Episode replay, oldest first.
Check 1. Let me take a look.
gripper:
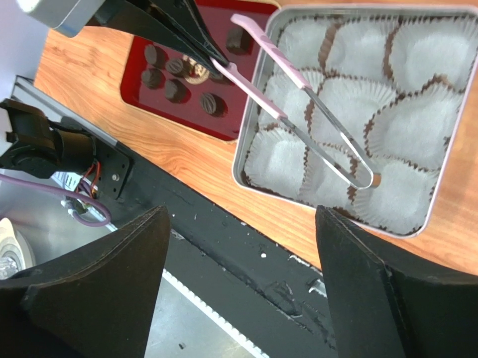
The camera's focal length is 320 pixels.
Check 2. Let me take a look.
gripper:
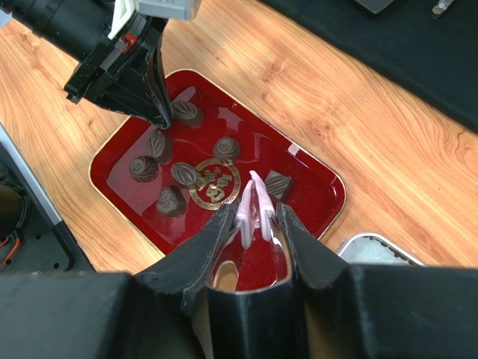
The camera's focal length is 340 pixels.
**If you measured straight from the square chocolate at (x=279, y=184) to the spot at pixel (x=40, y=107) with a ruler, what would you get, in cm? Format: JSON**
{"result_cm": 31.3}

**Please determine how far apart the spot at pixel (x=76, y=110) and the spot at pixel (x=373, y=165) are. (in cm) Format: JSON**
{"result_cm": 34.8}

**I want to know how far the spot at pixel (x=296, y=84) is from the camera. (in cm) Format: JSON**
{"result_cm": 37.2}

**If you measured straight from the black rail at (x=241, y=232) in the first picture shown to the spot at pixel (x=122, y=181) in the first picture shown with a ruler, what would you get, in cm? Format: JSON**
{"result_cm": 21.2}

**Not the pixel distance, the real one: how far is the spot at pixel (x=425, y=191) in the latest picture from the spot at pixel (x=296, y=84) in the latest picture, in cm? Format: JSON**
{"result_cm": 17.2}

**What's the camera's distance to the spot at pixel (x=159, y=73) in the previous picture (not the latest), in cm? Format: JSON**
{"result_cm": 45.9}

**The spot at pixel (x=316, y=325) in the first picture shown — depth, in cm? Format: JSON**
{"result_cm": 33.2}

